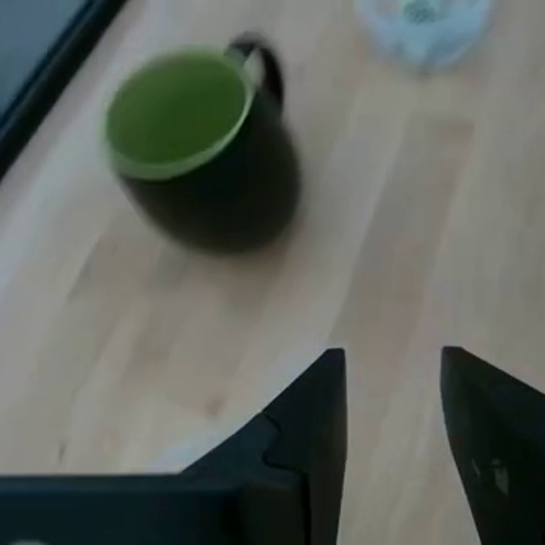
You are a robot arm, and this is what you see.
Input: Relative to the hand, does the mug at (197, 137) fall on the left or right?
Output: left
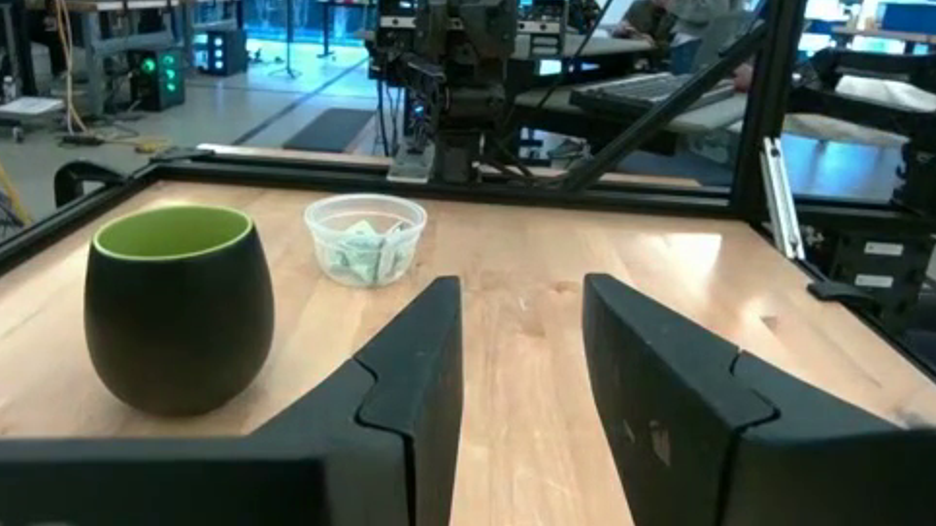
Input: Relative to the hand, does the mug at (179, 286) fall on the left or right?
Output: left
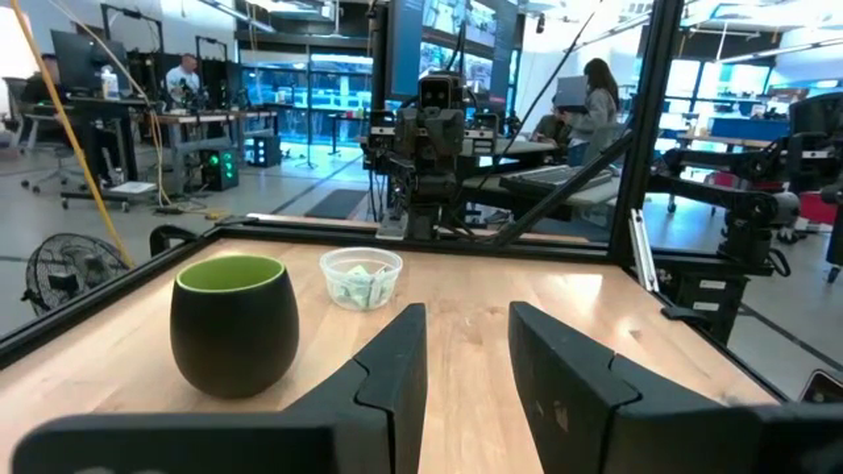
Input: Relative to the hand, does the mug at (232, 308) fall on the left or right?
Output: left
